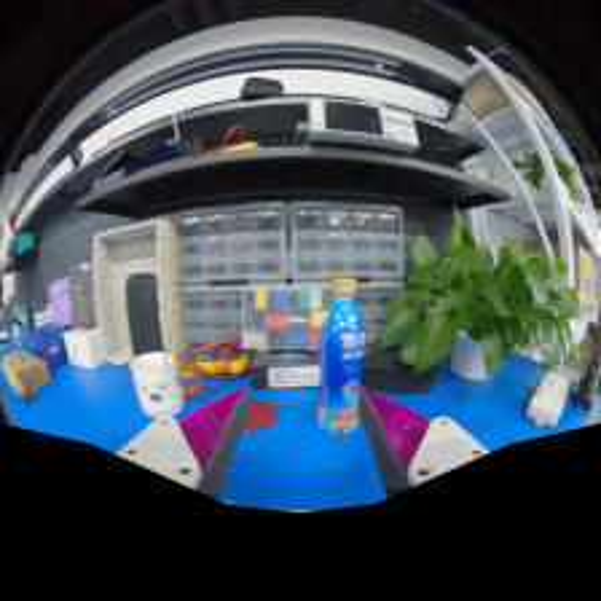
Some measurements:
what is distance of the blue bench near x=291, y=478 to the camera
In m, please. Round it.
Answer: ~0.22 metres
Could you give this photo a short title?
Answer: Gripper at a blue workbench
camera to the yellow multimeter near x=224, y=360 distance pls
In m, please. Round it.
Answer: ~0.47 metres
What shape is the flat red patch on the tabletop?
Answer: It is round, like a disc.
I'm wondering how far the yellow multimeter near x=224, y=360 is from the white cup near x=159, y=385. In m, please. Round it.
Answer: ~0.19 metres
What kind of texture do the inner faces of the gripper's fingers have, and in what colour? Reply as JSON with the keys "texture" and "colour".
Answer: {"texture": "ridged", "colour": "magenta"}
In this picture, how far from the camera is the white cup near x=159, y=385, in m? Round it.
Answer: ~0.28 metres
